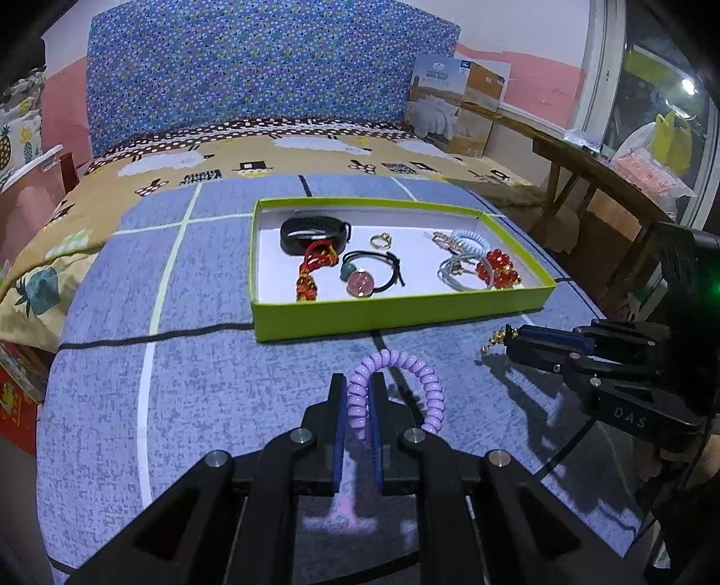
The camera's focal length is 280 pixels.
Q: Where along the depth axis is the spot at pixel (465, 472), counting from the camera? Measure in mm. Answer in JSON.
A: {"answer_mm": 66}
Q: Where along the depth axis is the spot at pixel (326, 142), counting from the camera? Measure in mm. Answer in JSON.
A: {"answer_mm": 905}
Q: Where along the depth axis is the spot at pixel (275, 449), counting from the camera? Measure in mm. Answer in JSON.
A: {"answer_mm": 72}
Q: Where along the depth axis is the spot at pixel (173, 131), counting from the camera? Measure in mm. Answer in JSON.
A: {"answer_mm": 876}
Q: Where along the depth axis is the spot at pixel (573, 376), counting from the camera? Measure in mm. Answer in JSON.
A: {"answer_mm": 115}
